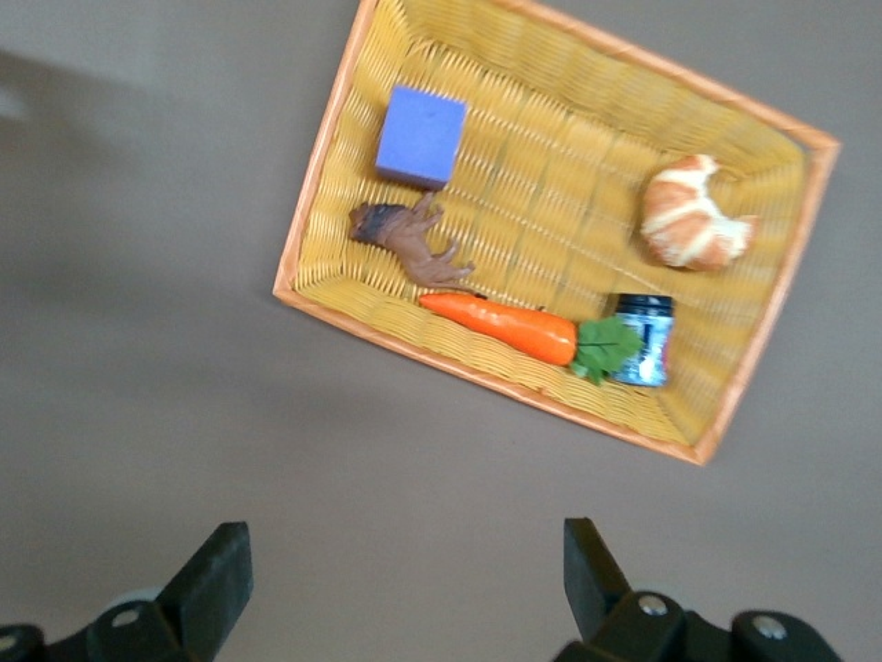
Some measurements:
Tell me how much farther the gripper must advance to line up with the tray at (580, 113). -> I'd say 33.6 cm.
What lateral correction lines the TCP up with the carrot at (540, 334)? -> Estimate: 9.7 cm right.
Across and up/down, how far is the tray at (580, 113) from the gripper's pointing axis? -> The in-plane displacement from the gripper axis to the tray at (580, 113) amounts to 13.6 cm right and 21.8 cm up.
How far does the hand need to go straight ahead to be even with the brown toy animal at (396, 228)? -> Still 30.0 cm.
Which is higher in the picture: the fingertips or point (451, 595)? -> The fingertips are higher in the picture.
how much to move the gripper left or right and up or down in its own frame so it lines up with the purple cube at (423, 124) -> Move 0.2 cm left and 19.1 cm up.
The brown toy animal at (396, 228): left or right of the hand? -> That's left.
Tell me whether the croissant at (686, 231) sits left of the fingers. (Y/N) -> N.
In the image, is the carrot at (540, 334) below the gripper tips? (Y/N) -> N.
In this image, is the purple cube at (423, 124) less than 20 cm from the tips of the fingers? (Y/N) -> N.
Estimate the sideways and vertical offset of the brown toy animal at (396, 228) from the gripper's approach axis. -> You'd move 2.6 cm left and 11.4 cm up.
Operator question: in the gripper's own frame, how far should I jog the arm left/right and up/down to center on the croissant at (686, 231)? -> The gripper should go 21.6 cm right and 11.2 cm up.
